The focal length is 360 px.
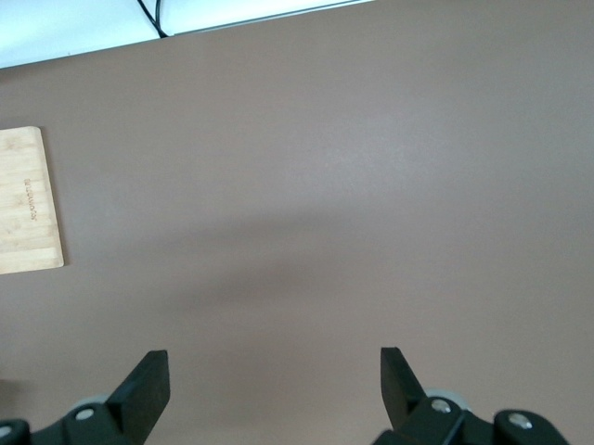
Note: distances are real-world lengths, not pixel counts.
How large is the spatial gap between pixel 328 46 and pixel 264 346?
0.502m

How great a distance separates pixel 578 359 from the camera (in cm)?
58.8

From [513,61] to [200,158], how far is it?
51.4cm

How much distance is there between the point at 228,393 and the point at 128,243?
1.031 ft

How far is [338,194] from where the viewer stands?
1.913ft

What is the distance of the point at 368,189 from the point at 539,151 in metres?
0.274

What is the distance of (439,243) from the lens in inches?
22.92

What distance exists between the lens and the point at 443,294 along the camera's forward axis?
590 mm

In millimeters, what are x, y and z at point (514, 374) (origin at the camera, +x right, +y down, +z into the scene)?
(361, 252, 597)

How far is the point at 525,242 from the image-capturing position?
574mm

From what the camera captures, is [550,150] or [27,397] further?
[27,397]

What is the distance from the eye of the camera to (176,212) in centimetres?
60.0

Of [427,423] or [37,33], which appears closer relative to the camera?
[427,423]

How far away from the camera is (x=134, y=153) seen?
1.948 feet

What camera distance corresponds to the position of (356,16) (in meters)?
0.553

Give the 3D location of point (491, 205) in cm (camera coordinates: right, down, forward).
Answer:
(30.7, -3.0, 57.1)

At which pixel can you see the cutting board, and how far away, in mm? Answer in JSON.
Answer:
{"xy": [27, 198], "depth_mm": 595}

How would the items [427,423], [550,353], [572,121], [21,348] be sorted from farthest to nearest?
[21,348]
[550,353]
[572,121]
[427,423]
